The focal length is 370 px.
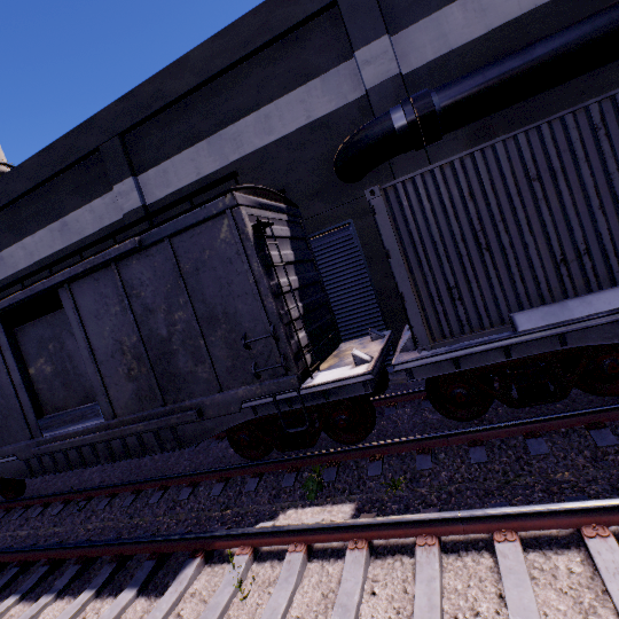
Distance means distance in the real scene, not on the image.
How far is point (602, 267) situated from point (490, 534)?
3649 millimetres

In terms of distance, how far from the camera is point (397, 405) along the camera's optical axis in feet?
26.2

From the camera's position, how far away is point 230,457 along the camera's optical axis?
8.21 m

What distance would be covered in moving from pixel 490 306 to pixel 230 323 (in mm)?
4127

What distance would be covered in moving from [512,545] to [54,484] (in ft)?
39.4

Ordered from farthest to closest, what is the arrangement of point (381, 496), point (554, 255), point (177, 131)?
point (177, 131) → point (381, 496) → point (554, 255)

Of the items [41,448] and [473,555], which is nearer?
[473,555]

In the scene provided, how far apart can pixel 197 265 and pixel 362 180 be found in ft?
19.2

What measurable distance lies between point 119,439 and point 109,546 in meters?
2.41

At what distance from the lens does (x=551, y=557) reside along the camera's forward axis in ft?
11.2

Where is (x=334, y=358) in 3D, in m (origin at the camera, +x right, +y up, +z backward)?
(0.50, -0.98, -7.47)

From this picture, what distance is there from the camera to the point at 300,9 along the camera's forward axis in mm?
9670

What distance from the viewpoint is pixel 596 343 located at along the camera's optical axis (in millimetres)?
4905

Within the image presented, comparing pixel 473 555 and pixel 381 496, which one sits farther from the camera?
pixel 381 496

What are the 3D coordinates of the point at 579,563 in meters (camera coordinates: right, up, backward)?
(2.37, -2.22, -3.28)

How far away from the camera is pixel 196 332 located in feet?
21.7

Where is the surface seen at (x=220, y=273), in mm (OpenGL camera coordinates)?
(-1518, 625, -6250)

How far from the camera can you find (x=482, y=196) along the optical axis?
16.8 ft

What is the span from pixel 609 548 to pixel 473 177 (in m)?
4.38

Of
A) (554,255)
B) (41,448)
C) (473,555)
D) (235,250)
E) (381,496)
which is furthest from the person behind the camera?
(41,448)

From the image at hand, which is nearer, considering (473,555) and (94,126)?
(473,555)

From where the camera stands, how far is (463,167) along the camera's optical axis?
16.8 ft

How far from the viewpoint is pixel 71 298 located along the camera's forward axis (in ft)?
24.3
